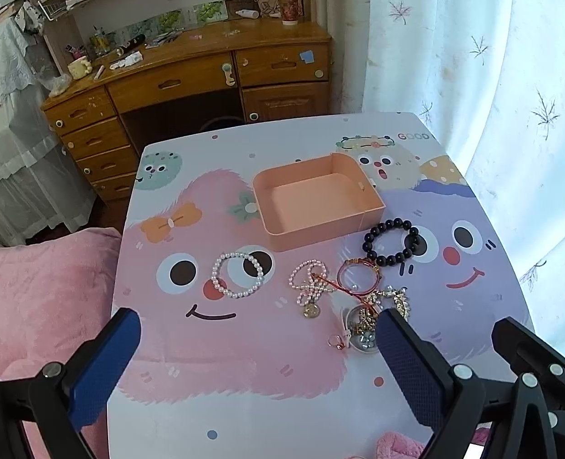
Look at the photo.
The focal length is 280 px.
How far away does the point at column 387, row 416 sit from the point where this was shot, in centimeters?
27.1 cm
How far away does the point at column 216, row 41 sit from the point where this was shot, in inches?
32.7 in
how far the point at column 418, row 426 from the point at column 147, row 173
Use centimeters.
64.5 cm
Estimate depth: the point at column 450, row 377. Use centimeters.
6.6 cm
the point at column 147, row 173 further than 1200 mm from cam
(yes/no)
No
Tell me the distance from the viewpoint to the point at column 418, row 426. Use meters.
0.257 m
